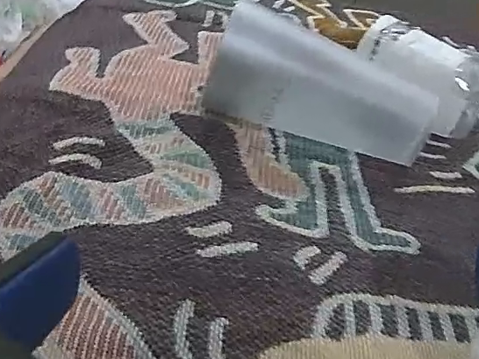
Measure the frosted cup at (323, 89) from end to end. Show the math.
Real span ≈ 14.7 cm
Opposite edges: (217, 52), (429, 127)
Span in pixels = √((429 - 217)² + (127 - 52)²) = 225 px
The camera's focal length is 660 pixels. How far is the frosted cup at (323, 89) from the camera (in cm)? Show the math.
Depth = focal length · real span / span in pixels = 660 · 14.7 / 225 = 43.1 cm
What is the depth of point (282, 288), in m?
0.315
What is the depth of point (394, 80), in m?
0.437
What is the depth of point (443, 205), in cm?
41.3
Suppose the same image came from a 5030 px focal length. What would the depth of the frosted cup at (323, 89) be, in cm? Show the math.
Depth = focal length · real span / span in pixels = 5030 · 14.7 / 225 = 328.6 cm
